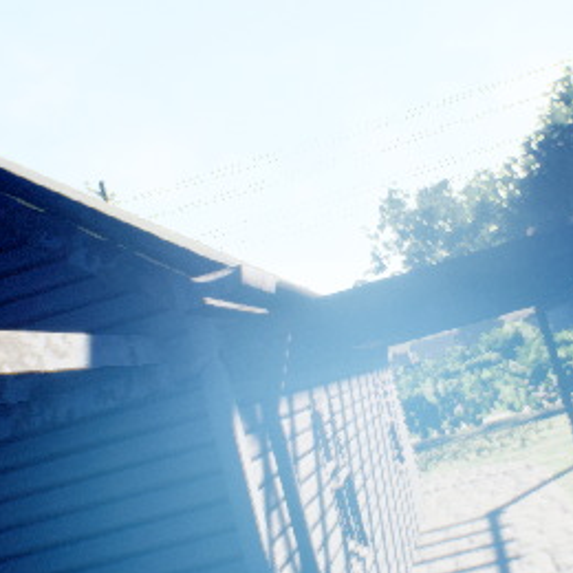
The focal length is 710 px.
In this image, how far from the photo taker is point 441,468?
54.1 feet

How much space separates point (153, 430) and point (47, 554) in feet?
3.17

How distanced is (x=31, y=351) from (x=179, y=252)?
1.02m

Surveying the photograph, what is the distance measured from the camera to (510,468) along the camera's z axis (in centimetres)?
1398

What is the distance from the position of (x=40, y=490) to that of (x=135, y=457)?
0.62 metres

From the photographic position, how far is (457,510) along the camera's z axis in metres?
11.8

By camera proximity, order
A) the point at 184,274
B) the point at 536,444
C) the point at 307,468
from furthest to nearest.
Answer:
the point at 536,444, the point at 307,468, the point at 184,274

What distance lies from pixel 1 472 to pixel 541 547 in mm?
6638

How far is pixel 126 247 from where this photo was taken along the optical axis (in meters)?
3.87

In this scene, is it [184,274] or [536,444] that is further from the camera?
[536,444]

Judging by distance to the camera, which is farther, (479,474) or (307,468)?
(479,474)

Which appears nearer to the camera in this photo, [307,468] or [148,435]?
[148,435]

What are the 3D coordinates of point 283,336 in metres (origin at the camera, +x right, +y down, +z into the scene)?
(0.01, 0.34, 4.69)

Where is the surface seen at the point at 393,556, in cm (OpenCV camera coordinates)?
(129, 317, 812)

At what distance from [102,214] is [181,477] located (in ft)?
5.13

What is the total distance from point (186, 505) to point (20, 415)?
1.14 m

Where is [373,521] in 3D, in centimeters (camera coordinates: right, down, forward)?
(98, 256, 755)

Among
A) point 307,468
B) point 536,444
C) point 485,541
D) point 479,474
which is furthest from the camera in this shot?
point 536,444

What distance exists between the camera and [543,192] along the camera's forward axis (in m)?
72.3

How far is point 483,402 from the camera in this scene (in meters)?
21.3

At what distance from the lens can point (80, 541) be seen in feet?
14.2

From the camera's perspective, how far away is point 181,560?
4157 mm

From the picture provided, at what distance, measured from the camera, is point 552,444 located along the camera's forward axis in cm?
1533
